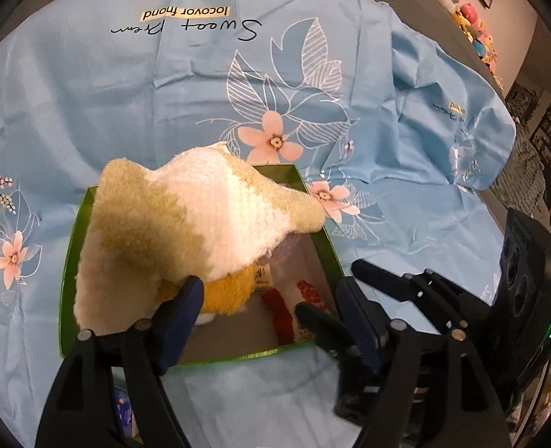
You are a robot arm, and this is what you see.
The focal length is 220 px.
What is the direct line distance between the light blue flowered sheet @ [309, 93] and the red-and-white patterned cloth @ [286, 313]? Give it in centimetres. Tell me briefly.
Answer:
About 24.9 centimeters apart.
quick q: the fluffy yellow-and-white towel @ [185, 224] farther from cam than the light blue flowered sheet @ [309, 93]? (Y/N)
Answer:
N.
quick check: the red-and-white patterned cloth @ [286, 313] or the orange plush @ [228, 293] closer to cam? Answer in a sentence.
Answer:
The orange plush is the nearer one.
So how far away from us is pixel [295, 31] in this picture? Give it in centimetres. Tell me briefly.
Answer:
18.9 centimeters.
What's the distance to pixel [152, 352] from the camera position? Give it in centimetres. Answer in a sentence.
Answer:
The camera is 6.3 centimeters from pixel [152, 352].
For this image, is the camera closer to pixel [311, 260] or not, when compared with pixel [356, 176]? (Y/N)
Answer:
Y.
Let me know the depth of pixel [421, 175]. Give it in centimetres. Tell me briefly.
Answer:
Maybe 44.8 centimeters.
